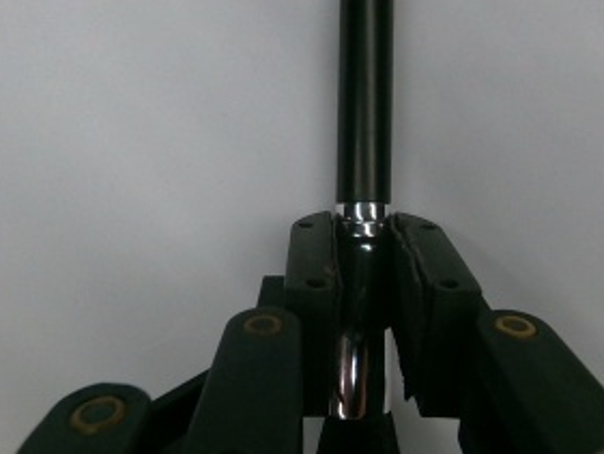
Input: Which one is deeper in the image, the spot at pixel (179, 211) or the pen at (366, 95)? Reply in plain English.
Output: Of the pen at (366, 95) and the spot at pixel (179, 211), the camera is farther from the spot at pixel (179, 211).
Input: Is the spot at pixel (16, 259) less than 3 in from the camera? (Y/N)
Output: N
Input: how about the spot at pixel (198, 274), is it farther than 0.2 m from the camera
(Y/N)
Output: N
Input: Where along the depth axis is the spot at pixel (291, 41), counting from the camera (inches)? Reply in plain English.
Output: The estimated depth of the spot at pixel (291, 41) from the camera is 4.3 in.
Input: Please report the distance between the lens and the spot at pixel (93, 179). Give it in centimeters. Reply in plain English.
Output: The camera is separated from the spot at pixel (93, 179) by 11.3 cm.
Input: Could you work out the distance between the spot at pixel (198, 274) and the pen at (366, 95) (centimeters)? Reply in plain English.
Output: Straight-line distance, the spot at pixel (198, 274) to the pen at (366, 95): 5.8 cm.
